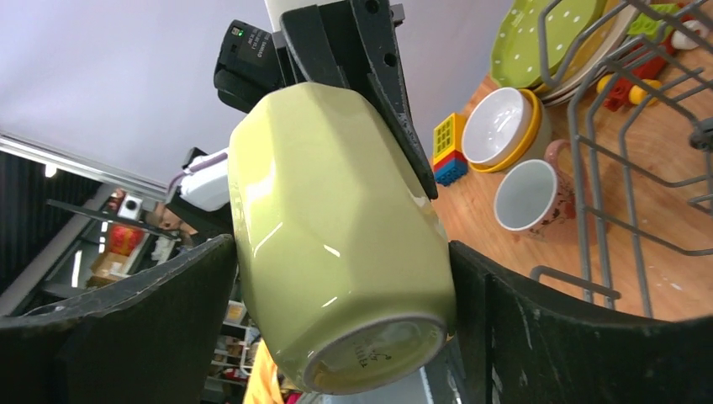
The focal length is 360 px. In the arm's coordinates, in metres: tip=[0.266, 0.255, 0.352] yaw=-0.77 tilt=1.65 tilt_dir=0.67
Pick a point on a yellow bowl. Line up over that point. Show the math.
Yellow bowl: at (483, 168)
Where the gripper would land: (338, 243)
Offset right in the picture ≈ -0.070 m (measured parallel to the ground, though from here the point appears right of the landing spot)
Offset up in the picture ≈ 0.305 m
Picture right, in the arm's axes = (cos(yaw), sin(yaw)) = (cos(-0.77), sin(-0.77)) = (0.718, -0.696)
Picture up, in the arm's axes = (-sin(yaw), cos(yaw)) = (0.696, 0.718)
Move = offset right × picture right + offset up × picture up = -0.070 × (0.718, -0.696) + 0.305 × (0.696, 0.718) = (0.162, 0.268) m
Target = tip + move = (0.266, 0.255) + (0.162, 0.268) = (0.428, 0.523) m
Length of the move = √(0.162² + 0.268²) = 0.313 m
Lined up before the move (within 0.02 m)? 0.313 ≥ 0.02, so no
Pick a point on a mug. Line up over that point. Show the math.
Mug: at (536, 193)
Where the gripper would land: (338, 243)
Offset right in the picture ≈ -0.021 m (measured parallel to the ground, though from here the point appears right of the landing spot)
Offset up in the picture ≈ 0.200 m
Picture right, in the arm's axes = (cos(yaw), sin(yaw)) = (cos(-0.77), sin(-0.77)) = (0.718, -0.696)
Picture up, in the arm's axes = (-sin(yaw), cos(yaw)) = (0.696, 0.718)
Move = offset right × picture right + offset up × picture up = -0.021 × (0.718, -0.696) + 0.200 × (0.696, 0.718) = (0.124, 0.158) m
Target = tip + move = (0.266, 0.255) + (0.124, 0.158) = (0.390, 0.413) m
Length of the move = √(0.124² + 0.158²) = 0.201 m
Lined up before the move (within 0.02 m)? 0.201 ≥ 0.02, so no
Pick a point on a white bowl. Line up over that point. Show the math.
White bowl: at (499, 121)
Where the gripper would land: (338, 243)
Offset right in the picture ≈ -0.014 m (measured parallel to the ground, though from here the point appears right of the landing spot)
Offset up in the picture ≈ 0.339 m
Picture right, in the arm's axes = (cos(yaw), sin(yaw)) = (cos(-0.77), sin(-0.77)) = (0.718, -0.696)
Picture up, in the arm's axes = (-sin(yaw), cos(yaw)) = (0.696, 0.718)
Move = offset right × picture right + offset up × picture up = -0.014 × (0.718, -0.696) + 0.339 × (0.696, 0.718) = (0.226, 0.253) m
Target = tip + move = (0.266, 0.255) + (0.226, 0.253) = (0.492, 0.508) m
Length of the move = √(0.226² + 0.253²) = 0.339 m
Lined up before the move (within 0.02 m)? 0.339 ≥ 0.02, so no
